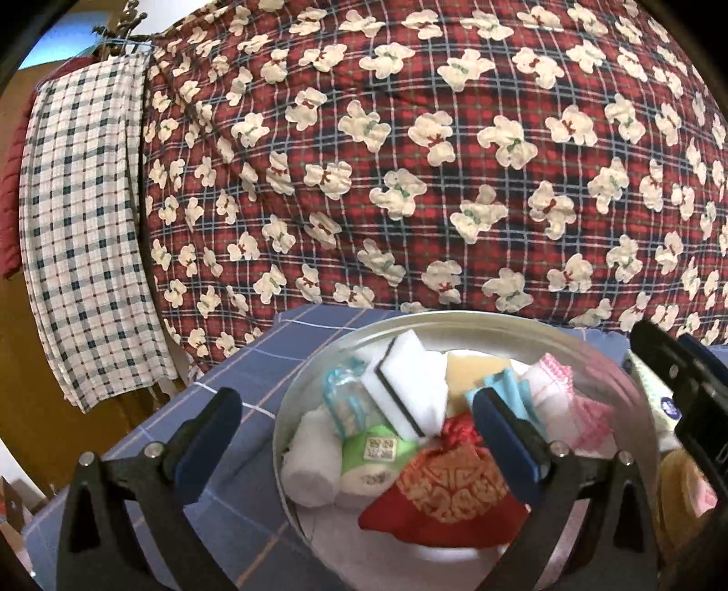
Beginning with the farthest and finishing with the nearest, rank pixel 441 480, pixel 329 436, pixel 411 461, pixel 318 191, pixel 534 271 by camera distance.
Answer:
pixel 318 191 → pixel 534 271 → pixel 329 436 → pixel 411 461 → pixel 441 480

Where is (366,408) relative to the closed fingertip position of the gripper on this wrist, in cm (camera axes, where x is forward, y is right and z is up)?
(3.3, 0.7, -2.5)

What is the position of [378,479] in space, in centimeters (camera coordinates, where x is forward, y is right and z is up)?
(14.2, 1.3, -9.9)

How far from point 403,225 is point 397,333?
16.5cm

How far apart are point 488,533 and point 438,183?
36.0cm

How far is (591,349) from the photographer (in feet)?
0.591

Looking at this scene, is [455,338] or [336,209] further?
[336,209]

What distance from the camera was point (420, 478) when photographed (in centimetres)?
11.7

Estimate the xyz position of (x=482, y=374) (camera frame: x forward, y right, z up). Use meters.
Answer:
(0.211, 0.106, -0.053)

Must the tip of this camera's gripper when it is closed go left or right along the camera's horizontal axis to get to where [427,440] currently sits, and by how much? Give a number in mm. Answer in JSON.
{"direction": "right", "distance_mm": 46}

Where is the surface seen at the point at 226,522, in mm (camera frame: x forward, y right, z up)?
(135, -89, -145)

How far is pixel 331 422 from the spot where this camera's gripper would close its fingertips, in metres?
0.063

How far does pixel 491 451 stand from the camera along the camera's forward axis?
85 millimetres

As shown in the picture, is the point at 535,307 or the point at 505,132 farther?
the point at 535,307

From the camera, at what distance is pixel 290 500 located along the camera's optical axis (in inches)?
4.96

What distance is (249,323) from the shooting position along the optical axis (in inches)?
23.36

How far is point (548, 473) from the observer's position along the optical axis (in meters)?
0.055

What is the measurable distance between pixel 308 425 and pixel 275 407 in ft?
0.292

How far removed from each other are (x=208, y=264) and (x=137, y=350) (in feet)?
1.125

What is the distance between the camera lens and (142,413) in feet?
2.512

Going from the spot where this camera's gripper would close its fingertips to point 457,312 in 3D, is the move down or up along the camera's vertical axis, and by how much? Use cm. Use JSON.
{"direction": "up", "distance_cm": 3.3}

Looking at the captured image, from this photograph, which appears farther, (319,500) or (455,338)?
(455,338)

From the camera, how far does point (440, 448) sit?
14.5 centimetres

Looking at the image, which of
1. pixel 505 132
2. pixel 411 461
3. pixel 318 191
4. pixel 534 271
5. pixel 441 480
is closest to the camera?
pixel 441 480

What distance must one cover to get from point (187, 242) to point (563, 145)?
746 mm

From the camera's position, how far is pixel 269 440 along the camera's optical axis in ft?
0.690

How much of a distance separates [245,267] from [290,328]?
21.6cm
